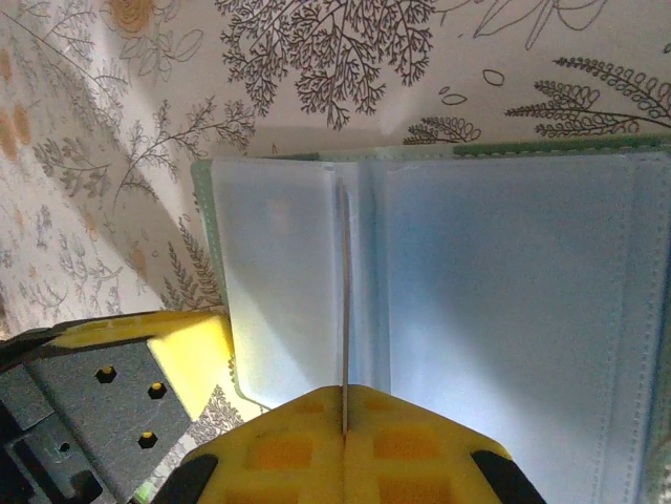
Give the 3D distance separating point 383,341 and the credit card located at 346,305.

Best guess: 1.6 centimeters.

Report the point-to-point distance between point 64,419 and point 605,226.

Just about 16.4 centimeters.

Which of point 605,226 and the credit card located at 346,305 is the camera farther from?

The farther one is the credit card located at 346,305.

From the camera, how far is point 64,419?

13.3 centimeters or so.

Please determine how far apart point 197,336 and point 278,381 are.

That's roughly 3.6 centimeters.

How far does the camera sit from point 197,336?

15.7 centimeters, roughly.

